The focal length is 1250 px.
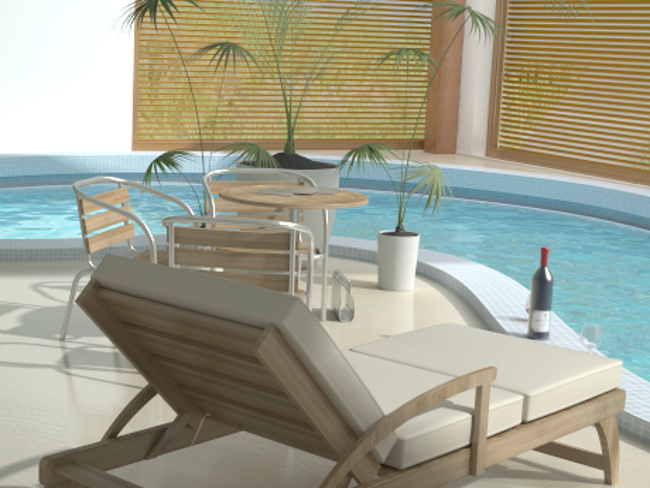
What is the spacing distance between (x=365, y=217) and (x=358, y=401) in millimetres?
8997

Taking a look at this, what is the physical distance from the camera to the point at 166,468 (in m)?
4.20

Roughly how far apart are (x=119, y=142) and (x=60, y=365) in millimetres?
9240

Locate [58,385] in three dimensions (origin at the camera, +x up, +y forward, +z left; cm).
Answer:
(-58, 510, 110)

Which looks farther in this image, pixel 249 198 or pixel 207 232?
pixel 249 198

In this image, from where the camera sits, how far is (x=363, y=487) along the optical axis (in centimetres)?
321

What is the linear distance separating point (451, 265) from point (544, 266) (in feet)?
6.23

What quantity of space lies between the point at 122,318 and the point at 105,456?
0.39 meters

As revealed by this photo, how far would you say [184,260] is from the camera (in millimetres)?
5092

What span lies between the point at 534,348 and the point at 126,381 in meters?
1.81

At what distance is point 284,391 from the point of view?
297cm

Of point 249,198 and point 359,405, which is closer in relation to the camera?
point 359,405

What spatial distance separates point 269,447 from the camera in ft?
14.7

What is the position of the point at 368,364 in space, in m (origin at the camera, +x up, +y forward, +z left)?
(-0.38, 4.00, -0.14)

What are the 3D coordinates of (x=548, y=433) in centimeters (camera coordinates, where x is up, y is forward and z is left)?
(-58, 391, -69)

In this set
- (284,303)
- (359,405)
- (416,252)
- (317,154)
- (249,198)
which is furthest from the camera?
(317,154)

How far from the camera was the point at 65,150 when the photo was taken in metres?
14.1

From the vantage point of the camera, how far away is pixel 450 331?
450 cm

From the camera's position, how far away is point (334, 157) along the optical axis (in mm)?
14271

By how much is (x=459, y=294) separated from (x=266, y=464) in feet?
10.5

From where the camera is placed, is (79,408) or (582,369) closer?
(582,369)

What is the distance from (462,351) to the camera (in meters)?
4.20

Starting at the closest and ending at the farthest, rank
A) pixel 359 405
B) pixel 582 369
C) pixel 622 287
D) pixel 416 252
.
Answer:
1. pixel 359 405
2. pixel 582 369
3. pixel 416 252
4. pixel 622 287
